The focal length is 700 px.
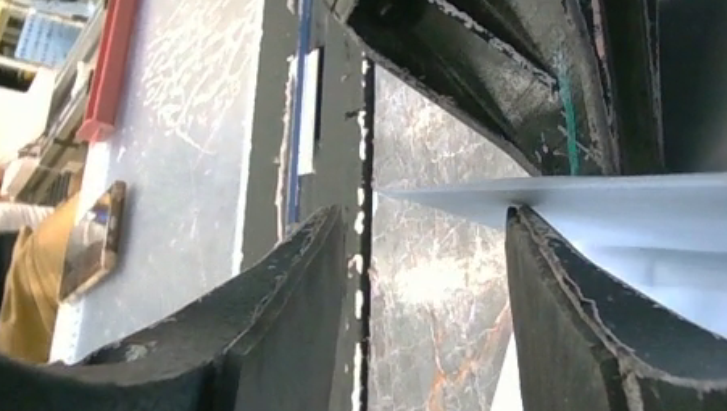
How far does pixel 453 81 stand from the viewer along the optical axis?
0.171 meters

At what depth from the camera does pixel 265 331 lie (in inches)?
3.30

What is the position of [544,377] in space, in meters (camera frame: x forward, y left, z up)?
(0.093, -0.024, -0.023)

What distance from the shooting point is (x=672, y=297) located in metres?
0.167

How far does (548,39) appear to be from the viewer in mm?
149

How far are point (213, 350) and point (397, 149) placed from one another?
213mm

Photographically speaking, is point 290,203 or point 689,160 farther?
point 290,203

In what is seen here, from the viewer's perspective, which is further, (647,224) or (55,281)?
(55,281)

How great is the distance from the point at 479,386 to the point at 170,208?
13.57 inches

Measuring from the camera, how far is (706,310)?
0.158 meters

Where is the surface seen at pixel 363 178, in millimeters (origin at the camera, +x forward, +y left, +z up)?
(303, -1, 12)

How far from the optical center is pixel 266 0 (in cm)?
43.4

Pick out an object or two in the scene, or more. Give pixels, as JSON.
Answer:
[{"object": "sleeve", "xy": [718, 220]}]

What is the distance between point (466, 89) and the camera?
6.70 inches

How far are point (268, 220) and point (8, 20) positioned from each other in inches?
167.31

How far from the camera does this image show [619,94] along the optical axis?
0.153m

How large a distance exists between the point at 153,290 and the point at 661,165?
41.5 cm

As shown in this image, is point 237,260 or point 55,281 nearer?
point 237,260
